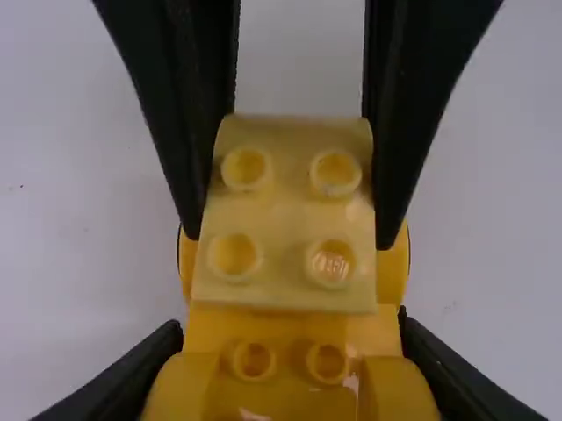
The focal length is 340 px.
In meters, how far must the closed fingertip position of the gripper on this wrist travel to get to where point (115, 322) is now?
0.072

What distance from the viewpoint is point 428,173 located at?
0.485 feet

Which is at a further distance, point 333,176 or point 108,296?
point 108,296

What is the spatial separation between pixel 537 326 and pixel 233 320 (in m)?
0.121

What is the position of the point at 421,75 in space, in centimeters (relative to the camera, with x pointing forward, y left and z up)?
(5.0, -2.0, 2.0)

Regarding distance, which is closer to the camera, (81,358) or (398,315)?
(398,315)

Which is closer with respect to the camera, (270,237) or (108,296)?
(270,237)

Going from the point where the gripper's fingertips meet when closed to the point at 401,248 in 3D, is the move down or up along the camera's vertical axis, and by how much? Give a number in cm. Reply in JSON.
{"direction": "up", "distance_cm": 2.6}

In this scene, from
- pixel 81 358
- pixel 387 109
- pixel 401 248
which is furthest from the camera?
pixel 81 358

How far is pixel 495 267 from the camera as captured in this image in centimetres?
13.5

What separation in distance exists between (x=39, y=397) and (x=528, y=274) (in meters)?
0.186

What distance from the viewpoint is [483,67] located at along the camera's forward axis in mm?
165

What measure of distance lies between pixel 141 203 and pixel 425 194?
11.8 cm

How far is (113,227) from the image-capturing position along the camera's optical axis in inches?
5.39

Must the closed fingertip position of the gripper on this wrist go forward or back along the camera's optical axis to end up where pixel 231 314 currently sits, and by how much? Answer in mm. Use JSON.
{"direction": "back", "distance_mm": 20}

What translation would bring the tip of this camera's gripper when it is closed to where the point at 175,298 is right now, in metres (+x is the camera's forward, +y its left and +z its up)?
(0.034, 0.043, 0.002)

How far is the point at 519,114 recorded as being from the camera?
0.515ft

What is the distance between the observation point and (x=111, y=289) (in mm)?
129

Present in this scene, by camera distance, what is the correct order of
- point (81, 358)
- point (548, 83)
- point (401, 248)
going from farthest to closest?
point (548, 83)
point (81, 358)
point (401, 248)

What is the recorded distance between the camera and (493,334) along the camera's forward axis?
127 mm

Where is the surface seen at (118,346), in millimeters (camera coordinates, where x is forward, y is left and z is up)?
(123, 62, -48)

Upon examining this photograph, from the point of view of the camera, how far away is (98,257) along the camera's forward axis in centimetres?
13.3

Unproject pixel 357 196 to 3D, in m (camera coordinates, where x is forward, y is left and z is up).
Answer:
(0.071, -0.014, 0.004)

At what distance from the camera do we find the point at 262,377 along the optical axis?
2.78 inches

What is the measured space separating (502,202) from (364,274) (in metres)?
0.109

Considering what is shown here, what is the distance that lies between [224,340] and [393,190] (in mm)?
47

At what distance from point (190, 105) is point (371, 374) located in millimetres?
59
